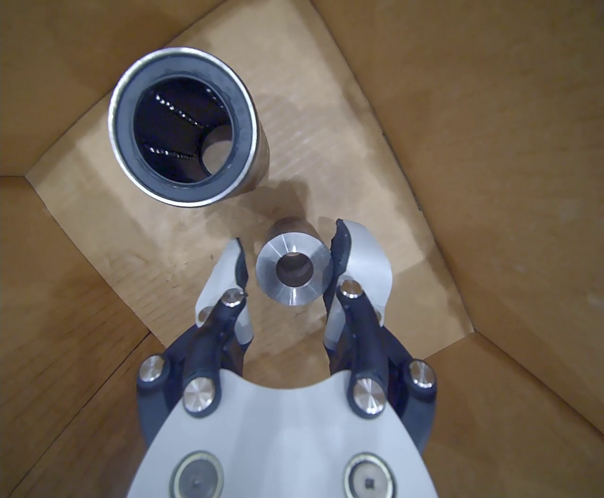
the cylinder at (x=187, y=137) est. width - 2.0 inches.
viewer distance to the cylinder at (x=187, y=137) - 4.6 inches.
